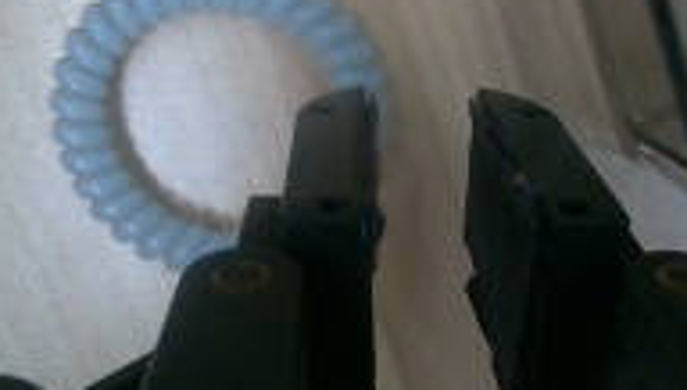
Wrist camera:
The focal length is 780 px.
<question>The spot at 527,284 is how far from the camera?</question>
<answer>7.7 centimeters</answer>
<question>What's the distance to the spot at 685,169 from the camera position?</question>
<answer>12.9 centimeters</answer>
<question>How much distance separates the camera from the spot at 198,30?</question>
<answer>12.6 centimeters</answer>
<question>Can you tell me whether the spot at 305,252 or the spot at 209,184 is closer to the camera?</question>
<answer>the spot at 305,252</answer>
